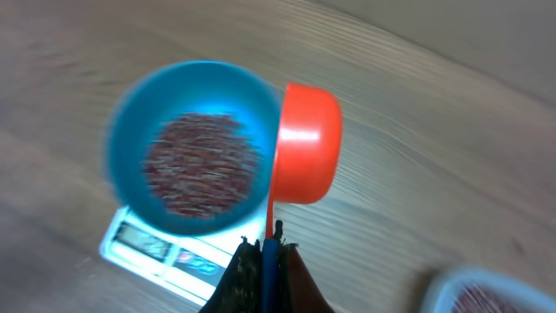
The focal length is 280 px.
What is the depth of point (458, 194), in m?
0.36
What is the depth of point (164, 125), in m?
0.31
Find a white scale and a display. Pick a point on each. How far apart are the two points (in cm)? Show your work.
White scale: at (182, 262), depth ≈ 30.8 cm
Display: at (132, 236), depth ≈ 31.3 cm
Gap across the image ≈ 6.4 cm
Depth gap = 31.3 - 30.8 = 0.5 cm
Distance = √(gap across the image² + depth gap²) = √(6.4² + 0.5²) = 6.4 cm
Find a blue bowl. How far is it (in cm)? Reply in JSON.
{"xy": [207, 87], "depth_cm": 30.6}
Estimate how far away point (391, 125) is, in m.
0.38
